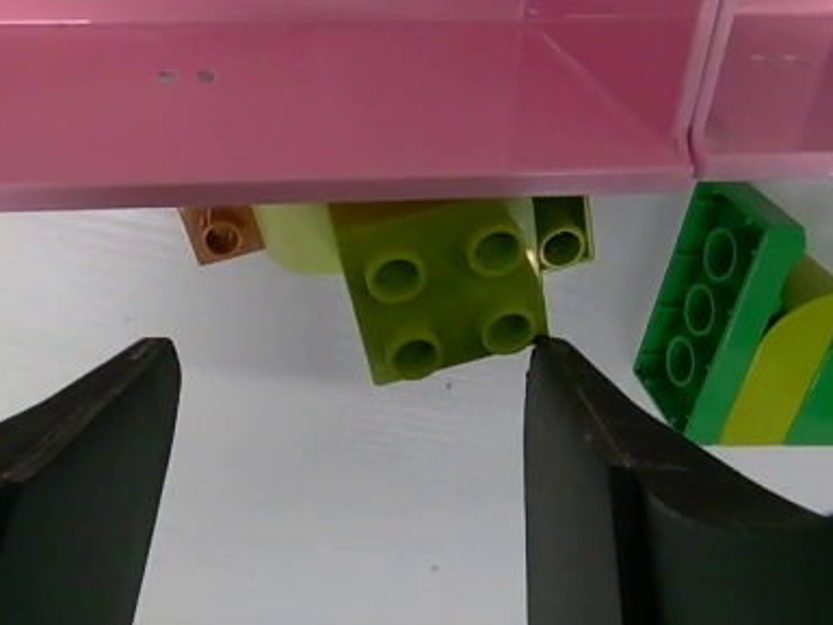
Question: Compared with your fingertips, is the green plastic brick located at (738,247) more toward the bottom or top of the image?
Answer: top

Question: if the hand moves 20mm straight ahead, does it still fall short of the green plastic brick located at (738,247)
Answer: yes

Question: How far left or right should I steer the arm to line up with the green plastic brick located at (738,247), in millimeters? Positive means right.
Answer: 95

